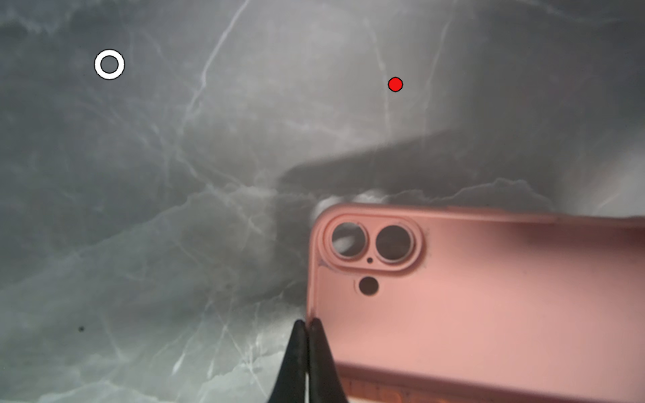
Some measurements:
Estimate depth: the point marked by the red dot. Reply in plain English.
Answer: Seen from the camera, the point marked by the red dot lies at a depth of 9.7 cm.
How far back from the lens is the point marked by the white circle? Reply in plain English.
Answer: The estimated depth of the point marked by the white circle from the camera is 9.2 cm.
